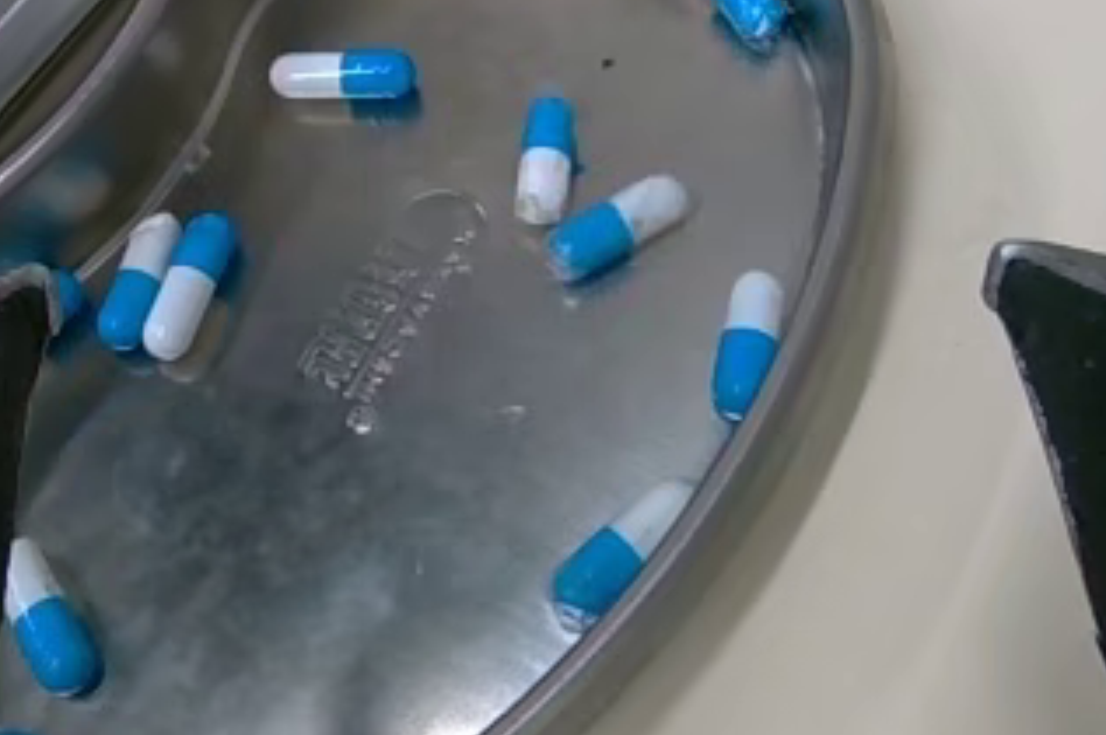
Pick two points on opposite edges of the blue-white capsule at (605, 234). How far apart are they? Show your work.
Real size: about 2.1 cm
Endpoints: (551, 265), (683, 192)
Size in the image = sqrt((683 - 551)^2 + (265 - 192)^2) = 151 px
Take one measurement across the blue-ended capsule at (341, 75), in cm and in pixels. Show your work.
Real size: about 2.3 cm
Endpoints: (271, 75), (414, 75)
Size in the image = 414 - 271 = 143 px
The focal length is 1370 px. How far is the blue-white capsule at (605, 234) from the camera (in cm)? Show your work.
Distance from the camera = focal length * real size / size in the image = 1370 * 2.1 / 151 = 19.1 cm
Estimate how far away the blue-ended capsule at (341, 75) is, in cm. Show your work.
Distance from the camera = focal length * real size / size in the image = 1370 * 2.3 / 143 = 22.0 cm
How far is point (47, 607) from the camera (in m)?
0.170
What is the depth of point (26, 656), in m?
0.170
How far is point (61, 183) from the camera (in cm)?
19.9
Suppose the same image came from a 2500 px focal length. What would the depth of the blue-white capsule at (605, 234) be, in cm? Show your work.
Distance from the camera = focal length * real size / size in the image = 2500 * 2.1 / 151 = 34.8 cm
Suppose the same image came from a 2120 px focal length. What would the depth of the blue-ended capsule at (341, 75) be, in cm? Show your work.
Distance from the camera = focal length * real size / size in the image = 2120 * 2.3 / 143 = 34.1 cm
